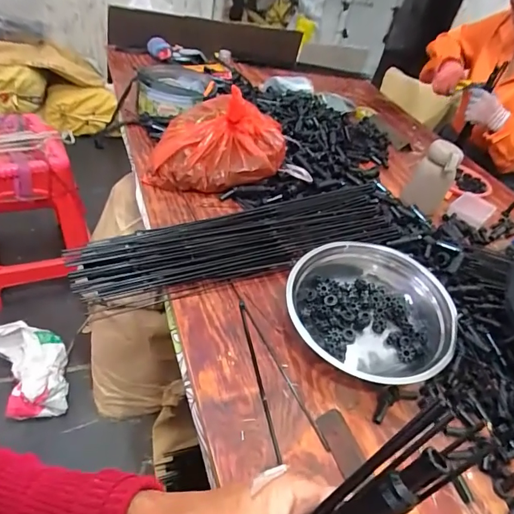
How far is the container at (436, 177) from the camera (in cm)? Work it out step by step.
Opposite edges: (452, 143), (416, 206)
Actual size ≈ 14.9 cm
Size in pixels = √((452 - 416)² + (206 - 143)²) = 73 px
Focal length ≈ 420 px
Distance from the camera = focal length · actual size / size in pixels = 420 · 14.9 / 73 = 85.7 cm
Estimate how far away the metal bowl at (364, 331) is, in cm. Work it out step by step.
Opposite edges: (288, 313), (457, 313)
Actual size ≈ 23.2 cm
Size in pixels = 457 - 288 = 169 px
Distance from the camera = focal length · actual size / size in pixels = 420 · 23.2 / 169 = 57.7 cm
